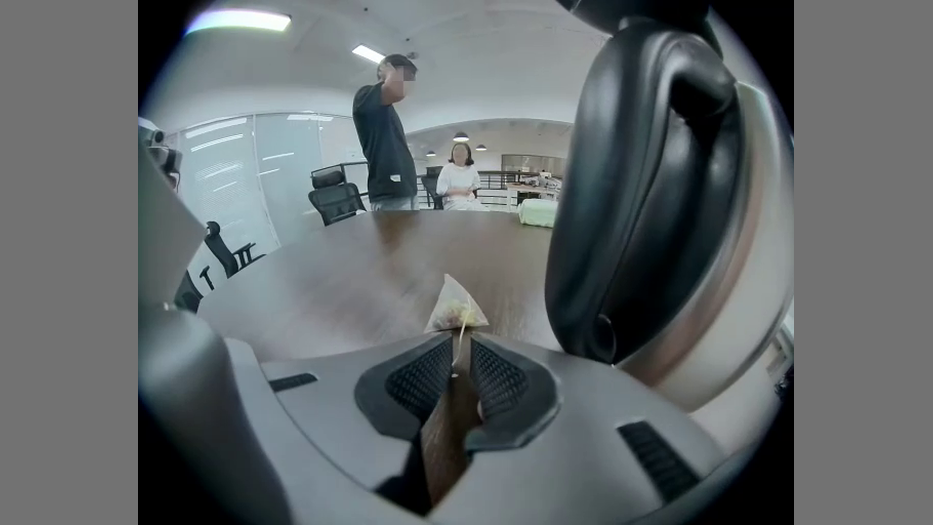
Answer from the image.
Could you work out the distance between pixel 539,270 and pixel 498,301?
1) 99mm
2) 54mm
1
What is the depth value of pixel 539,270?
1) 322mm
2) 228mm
2
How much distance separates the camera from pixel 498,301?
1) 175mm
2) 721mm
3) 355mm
1
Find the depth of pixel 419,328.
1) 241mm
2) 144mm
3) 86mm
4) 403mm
2
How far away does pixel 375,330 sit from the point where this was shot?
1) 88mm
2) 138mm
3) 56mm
2
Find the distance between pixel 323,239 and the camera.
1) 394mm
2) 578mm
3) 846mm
1
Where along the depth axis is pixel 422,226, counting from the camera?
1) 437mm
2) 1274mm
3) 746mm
1
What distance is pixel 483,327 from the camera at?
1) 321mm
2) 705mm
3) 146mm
3
